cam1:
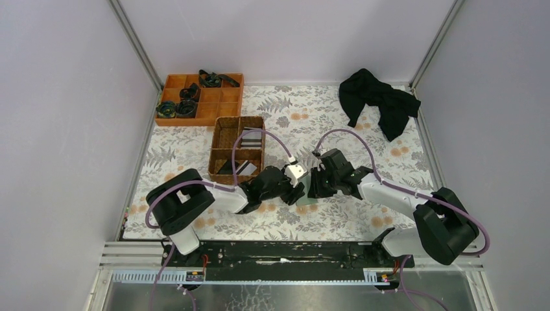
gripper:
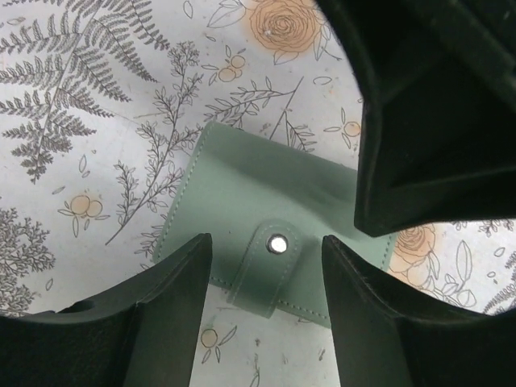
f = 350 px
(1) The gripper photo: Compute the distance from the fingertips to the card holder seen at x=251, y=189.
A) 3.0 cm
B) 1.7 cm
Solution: A)
